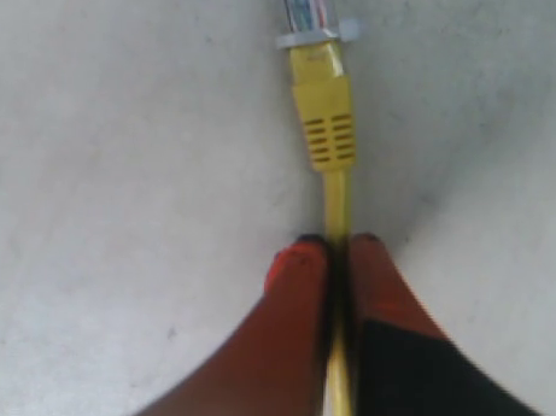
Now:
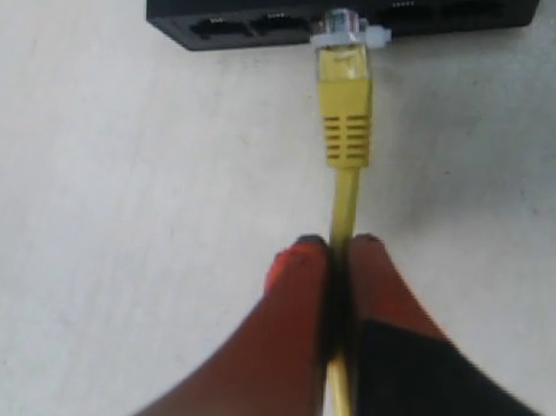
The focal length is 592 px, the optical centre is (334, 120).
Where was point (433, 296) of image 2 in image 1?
[83, 129]
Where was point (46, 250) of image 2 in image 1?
out of view
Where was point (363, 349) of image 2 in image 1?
on the gripper
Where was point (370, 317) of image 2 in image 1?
on the gripper
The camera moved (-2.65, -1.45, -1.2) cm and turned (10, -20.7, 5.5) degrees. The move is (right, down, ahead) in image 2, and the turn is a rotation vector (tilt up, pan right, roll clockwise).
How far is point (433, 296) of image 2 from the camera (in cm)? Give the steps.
Match in image 1: (83, 129)
Lens distortion: small
Without the rotation = (83, 129) rotated by (-10, 20.7, -5.5) degrees = (315, 243)
Shift in x = 315 − 433 = -118 px
Pixels from centre = 315 − 334 = -19 px
Depth = (focal length × move right − pixels from centre × move ahead) ÷ shift = (592 × (-2.65) − (-19) × (-1.2)) ÷ (-118) = (-1568.8 − 22.8) ÷ (-118) = -1591.6 ÷ (-118) = 13.5 cm
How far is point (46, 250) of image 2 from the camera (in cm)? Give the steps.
Match in image 1: out of view, so can't triangulate
Depth by eye ≈ 15.6 cm
